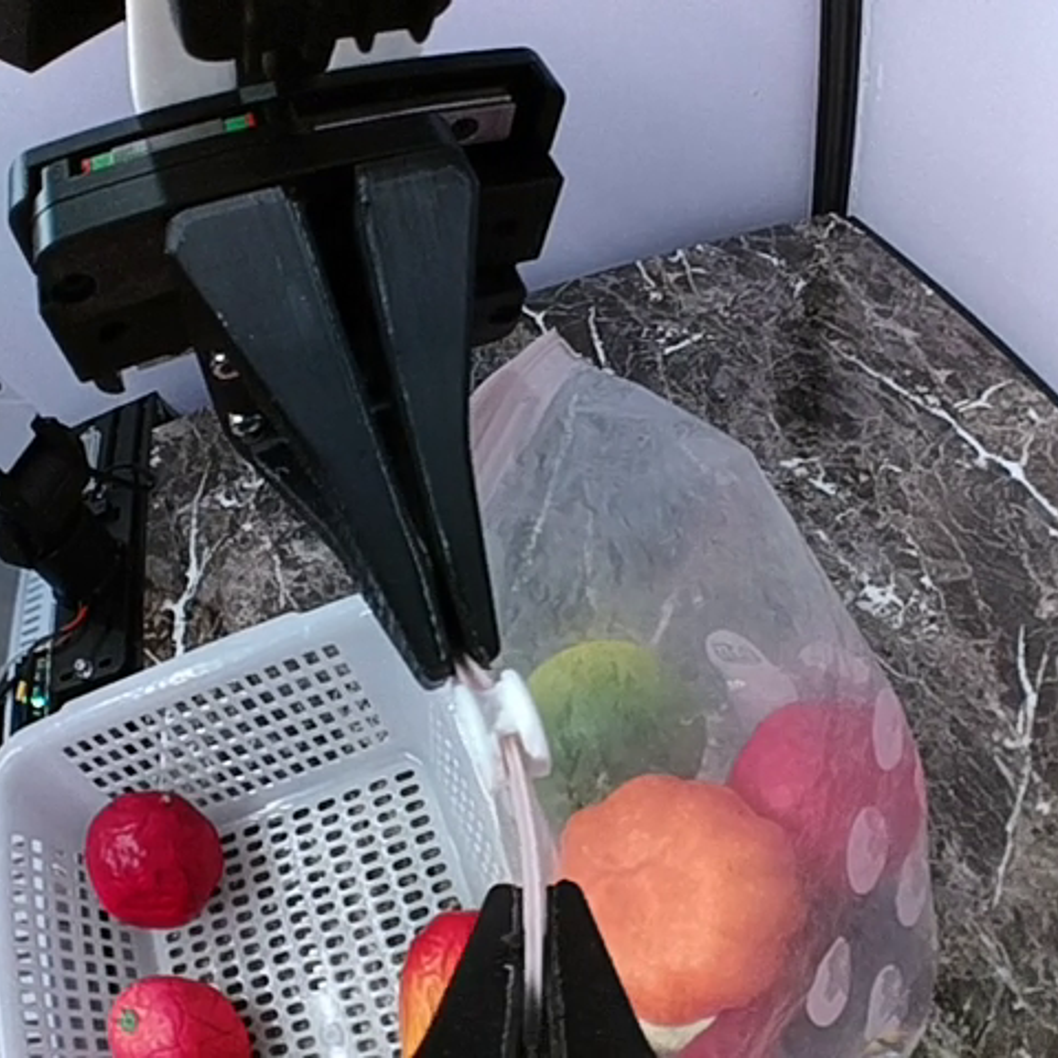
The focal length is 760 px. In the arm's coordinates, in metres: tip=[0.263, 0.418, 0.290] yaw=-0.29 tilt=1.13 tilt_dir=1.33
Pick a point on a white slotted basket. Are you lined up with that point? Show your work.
White slotted basket: at (329, 770)
Spot straight below the gripper: (610, 1007)
Gap right in the image ≈ -0.144 m
Gap up in the image ≈ 0.124 m
Image right, in the arm's axes = (cos(yaw), sin(yaw)) = (cos(-0.29), sin(-0.29)) = (0.958, -0.286)
Image up, in the arm's axes = (-sin(yaw), cos(yaw)) = (0.286, 0.958)
Move = gap right × image right + gap up × image up = -0.144 × (0.958, -0.286) + 0.124 × (0.286, 0.958) = (-0.102, 0.160) m
Target = tip + move = (0.263, 0.418) + (-0.102, 0.160) = (0.161, 0.578) m
Distance to move = √((-0.102)² + 0.160²) = 0.190 m
Lined up (within 0.02 m)? 0.190 ≥ 0.02, so no
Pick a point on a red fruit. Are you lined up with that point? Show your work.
Red fruit: at (153, 854)
Spot straight below the gripper: (610, 1007)
Gap right in the image ≈ -0.209 m
Gap up in the image ≈ 0.056 m
Image right, in the arm's axes = (cos(yaw), sin(yaw)) = (cos(-0.29), sin(-0.29)) = (0.958, -0.286)
Image up, in the arm's axes = (-sin(yaw), cos(yaw)) = (0.286, 0.958)
Move = gap right × image right + gap up × image up = -0.209 × (0.958, -0.286) + 0.056 × (0.286, 0.958) = (-0.184, 0.113) m
Target = tip + move = (0.263, 0.418) + (-0.184, 0.113) = (0.079, 0.531) m
Distance to move = √((-0.184)² + 0.113²) = 0.216 m
Lined up (within 0.02 m)? 0.216 ≥ 0.02, so no
